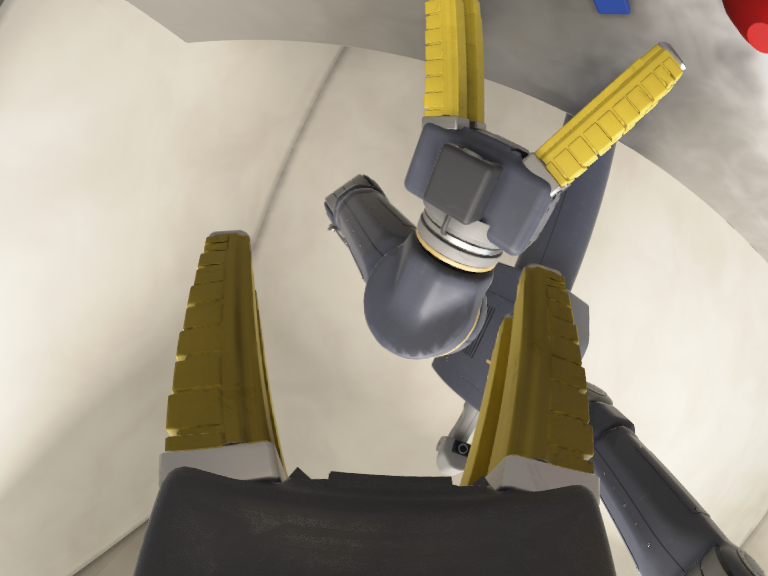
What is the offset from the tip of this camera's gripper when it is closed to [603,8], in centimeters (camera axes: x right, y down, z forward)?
(14.7, -18.7, -3.0)

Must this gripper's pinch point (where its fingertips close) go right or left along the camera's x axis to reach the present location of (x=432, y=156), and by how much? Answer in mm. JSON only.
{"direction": "right", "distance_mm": 29}

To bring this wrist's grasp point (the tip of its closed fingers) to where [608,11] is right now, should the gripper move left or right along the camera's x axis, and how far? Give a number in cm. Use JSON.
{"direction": "right", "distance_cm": 15.1}

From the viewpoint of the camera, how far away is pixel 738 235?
84.6cm

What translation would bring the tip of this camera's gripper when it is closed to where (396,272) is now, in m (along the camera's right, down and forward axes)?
(0.009, -0.010, 0.090)

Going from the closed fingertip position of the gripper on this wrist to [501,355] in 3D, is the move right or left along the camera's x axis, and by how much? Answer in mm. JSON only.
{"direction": "right", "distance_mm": 50}

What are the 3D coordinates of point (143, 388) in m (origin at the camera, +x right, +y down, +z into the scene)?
(-0.893, 0.373, 0.903)

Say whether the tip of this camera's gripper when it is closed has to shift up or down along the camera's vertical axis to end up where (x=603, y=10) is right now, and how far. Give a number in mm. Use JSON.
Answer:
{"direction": "up", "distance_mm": 187}

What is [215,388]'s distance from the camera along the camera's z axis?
64 millimetres

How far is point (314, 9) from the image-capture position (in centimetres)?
25.7

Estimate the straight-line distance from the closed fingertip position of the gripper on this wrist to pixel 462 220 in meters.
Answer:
0.055

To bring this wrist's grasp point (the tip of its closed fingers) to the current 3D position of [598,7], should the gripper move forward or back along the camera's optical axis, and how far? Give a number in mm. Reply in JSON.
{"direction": "back", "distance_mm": 28}

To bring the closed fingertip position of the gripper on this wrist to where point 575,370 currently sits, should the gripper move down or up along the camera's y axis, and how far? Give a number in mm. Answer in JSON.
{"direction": "down", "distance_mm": 26}

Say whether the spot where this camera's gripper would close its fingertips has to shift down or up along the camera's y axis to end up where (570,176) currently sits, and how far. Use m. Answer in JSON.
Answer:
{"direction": "up", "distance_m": 0.056}

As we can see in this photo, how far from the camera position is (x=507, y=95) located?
106.4 cm

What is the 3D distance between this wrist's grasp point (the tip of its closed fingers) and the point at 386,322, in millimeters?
95

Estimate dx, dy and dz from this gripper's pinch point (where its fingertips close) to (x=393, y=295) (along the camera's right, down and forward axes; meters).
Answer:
(0.006, 0.007, 0.089)
